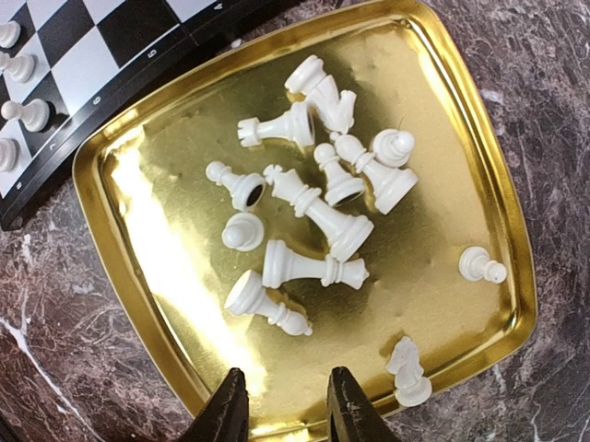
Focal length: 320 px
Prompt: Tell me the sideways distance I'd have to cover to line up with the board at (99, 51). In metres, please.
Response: left by 0.084 metres

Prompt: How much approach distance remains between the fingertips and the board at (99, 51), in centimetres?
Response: about 7.0 centimetres

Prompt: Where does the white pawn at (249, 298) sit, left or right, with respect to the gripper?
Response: left

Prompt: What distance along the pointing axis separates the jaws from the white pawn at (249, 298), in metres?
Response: about 0.030 metres

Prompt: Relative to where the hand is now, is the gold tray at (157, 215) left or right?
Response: left

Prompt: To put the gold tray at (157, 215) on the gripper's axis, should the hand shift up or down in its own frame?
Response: up

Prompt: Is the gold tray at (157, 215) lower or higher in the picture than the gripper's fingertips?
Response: higher

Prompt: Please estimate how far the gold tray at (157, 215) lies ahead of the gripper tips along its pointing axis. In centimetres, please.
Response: about 5.8 centimetres

